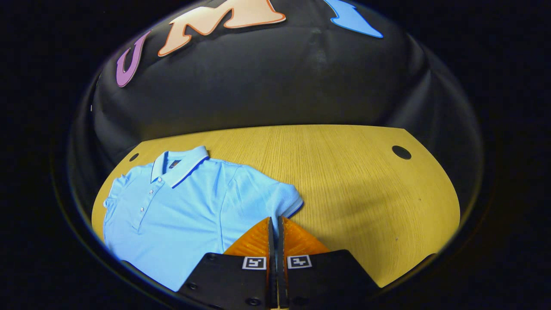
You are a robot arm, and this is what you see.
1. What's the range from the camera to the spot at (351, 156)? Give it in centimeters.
25.1 centimeters.
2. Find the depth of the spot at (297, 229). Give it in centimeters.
11.6 centimeters.
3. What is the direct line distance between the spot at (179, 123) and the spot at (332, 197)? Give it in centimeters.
49.4 centimeters.
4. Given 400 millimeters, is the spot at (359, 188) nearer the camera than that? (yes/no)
Yes.
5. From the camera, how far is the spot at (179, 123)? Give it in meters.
0.370 meters.
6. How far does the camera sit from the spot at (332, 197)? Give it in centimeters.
18.1 centimeters.
